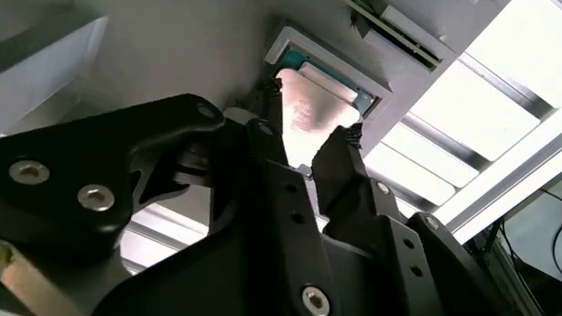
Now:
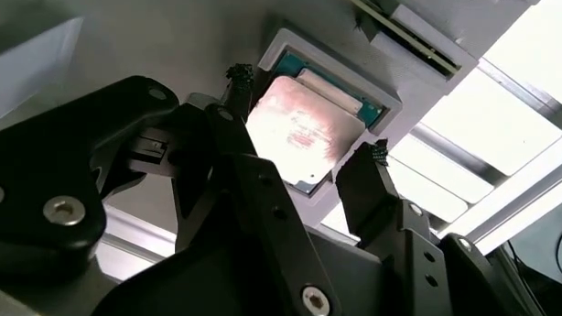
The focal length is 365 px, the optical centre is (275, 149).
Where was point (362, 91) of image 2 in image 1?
[357, 82]
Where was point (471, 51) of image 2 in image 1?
[452, 47]
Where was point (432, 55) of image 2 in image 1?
[417, 50]
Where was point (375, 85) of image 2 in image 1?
[368, 77]
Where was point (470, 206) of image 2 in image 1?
[457, 190]
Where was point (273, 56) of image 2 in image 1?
[277, 51]
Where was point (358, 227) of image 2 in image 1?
moved
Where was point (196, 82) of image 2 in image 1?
[208, 75]
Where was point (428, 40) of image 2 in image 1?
[414, 37]
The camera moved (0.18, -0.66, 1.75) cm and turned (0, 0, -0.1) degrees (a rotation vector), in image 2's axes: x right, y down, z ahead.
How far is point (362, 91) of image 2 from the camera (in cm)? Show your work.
Match in image 1: (357, 82)
Lens distortion: small
Without the rotation = (357, 82) rotated by (0, 0, 0.1) degrees = (357, 82)
Shift in y = 82 - 91 = -9 px, too small to triangulate
Depth by eye: about 14.2 cm
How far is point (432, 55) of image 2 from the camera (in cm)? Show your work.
Match in image 1: (417, 50)
Lens distortion: small
Without the rotation = (417, 50) rotated by (0, 0, 0.1) degrees = (417, 50)
Shift in x = 417 - 432 = -15 px
Pixels from centre = 417 - 275 = 142 px
Depth = (focal length * move right - pixels from centre * move ahead) / shift = (365 * 0.18 - 142 * 1.75) / (-15) = (65.7 - 248.5) / (-15) = -182.8 / (-15) = 12.2 cm
